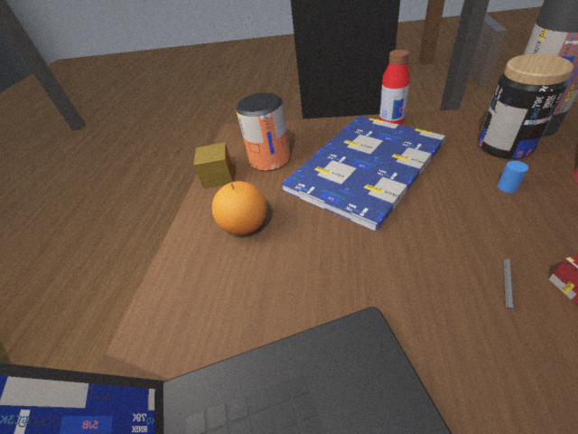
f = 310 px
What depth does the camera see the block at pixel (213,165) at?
About 19.6 inches.
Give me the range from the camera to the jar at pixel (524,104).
Close to 16.5 inches.
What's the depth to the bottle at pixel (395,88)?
21.0 inches from the camera.
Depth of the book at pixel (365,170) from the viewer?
Close to 19.1 inches.
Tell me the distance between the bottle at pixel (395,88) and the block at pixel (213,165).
About 13.2 inches, straight-line.
